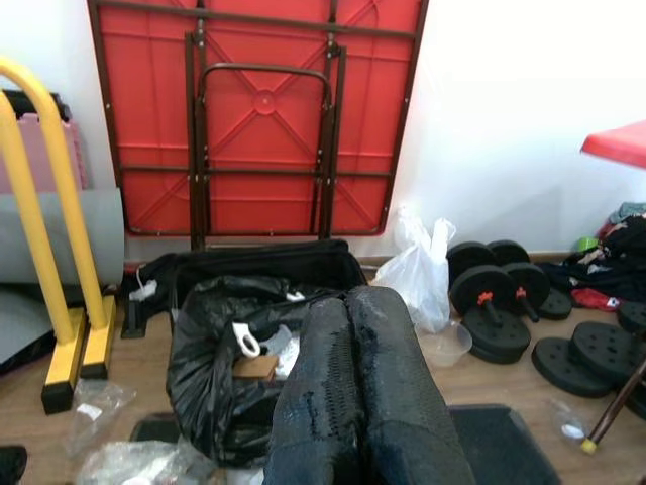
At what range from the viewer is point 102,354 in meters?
1.015

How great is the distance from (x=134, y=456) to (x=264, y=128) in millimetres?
858

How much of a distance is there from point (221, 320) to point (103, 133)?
642mm

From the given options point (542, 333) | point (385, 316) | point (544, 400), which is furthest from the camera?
point (542, 333)

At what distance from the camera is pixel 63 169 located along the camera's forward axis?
34.78 inches

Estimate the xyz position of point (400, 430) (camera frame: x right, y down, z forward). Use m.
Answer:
(0.011, 0.029, 0.062)

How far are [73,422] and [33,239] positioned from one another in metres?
0.404

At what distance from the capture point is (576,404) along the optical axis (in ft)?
3.588

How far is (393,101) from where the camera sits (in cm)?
121.9

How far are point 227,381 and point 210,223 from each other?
609 mm

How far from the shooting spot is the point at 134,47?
101.3 centimetres

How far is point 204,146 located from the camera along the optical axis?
44.07 inches

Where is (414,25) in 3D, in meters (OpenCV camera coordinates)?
(0.238, -0.607, 1.136)

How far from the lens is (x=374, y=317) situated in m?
0.081

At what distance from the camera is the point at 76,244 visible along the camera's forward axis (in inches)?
37.95

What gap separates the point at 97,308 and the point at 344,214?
0.766 m

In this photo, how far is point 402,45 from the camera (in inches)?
45.33

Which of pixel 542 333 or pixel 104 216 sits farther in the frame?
pixel 542 333

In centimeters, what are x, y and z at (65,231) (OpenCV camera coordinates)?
(-63.0, -2.7, 96.8)

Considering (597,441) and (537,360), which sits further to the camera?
(537,360)

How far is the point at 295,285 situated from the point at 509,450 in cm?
64.7

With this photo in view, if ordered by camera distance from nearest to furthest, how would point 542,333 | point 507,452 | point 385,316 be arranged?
1. point 385,316
2. point 507,452
3. point 542,333

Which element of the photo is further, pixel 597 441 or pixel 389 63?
pixel 389 63
